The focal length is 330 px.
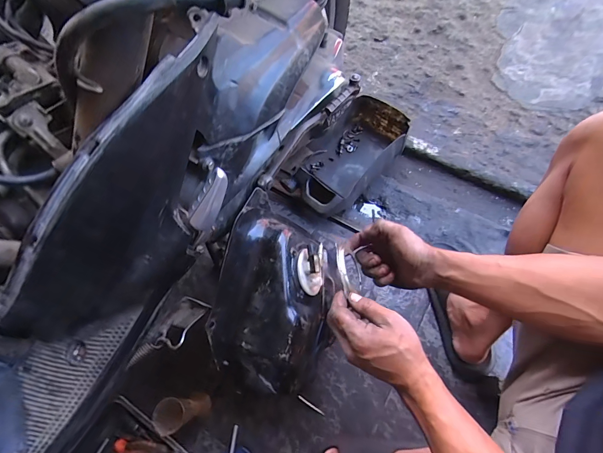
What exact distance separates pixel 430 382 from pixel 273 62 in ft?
1.38

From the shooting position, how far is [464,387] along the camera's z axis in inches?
24.58

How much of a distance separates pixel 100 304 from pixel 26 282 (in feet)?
0.27

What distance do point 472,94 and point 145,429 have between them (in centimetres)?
114.8

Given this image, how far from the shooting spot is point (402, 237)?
45.7 cm

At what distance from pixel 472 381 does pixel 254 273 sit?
0.47 meters

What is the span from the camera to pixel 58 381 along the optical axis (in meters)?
0.43

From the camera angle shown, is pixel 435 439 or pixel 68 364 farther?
pixel 68 364

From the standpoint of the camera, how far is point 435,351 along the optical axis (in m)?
0.65

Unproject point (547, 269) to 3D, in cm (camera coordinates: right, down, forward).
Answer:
(28.9, 5.0, 37.2)

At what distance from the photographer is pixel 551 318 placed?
36.4 centimetres

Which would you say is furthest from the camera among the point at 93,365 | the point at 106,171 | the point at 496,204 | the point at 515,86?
the point at 515,86

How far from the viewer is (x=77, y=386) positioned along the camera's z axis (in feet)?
1.37

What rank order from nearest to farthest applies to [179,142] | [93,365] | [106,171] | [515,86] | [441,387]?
[106,171]
[179,142]
[441,387]
[93,365]
[515,86]

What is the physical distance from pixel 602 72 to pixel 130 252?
1.30m

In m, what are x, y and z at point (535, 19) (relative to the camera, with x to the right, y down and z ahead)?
(0.772, -0.684, 1.029)

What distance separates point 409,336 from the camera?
382 millimetres

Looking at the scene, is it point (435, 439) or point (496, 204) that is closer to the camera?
point (435, 439)

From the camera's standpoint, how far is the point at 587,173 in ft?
1.26

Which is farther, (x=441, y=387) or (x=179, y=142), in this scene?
(x=441, y=387)

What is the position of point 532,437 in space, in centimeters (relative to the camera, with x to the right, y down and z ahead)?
(28.1, 25.6, 39.1)

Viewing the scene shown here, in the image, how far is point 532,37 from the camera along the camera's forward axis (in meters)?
0.98

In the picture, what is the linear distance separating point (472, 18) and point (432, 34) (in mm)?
158
